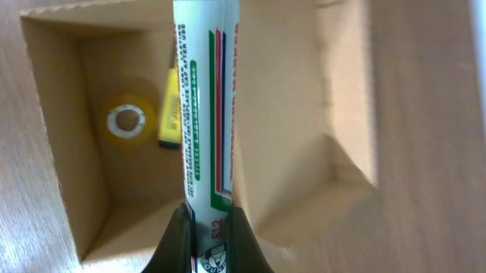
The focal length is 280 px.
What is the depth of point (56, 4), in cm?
27.8
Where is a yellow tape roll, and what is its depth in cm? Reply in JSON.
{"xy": [129, 115], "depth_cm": 29.2}
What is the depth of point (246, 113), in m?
0.217
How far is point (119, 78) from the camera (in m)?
0.292
